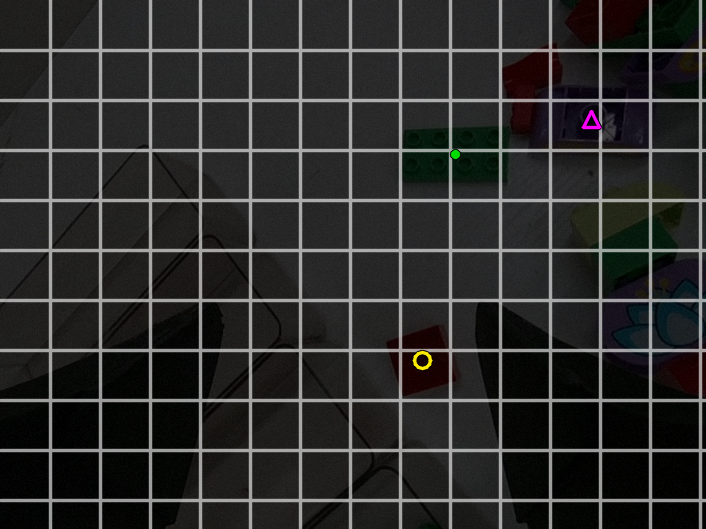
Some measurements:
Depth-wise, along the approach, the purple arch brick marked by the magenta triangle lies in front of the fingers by 14.1 centimetres.
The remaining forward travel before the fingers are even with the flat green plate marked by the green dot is 15.2 centimetres.
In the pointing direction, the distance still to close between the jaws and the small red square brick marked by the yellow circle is 4.7 centimetres.
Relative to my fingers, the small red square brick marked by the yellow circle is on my right.
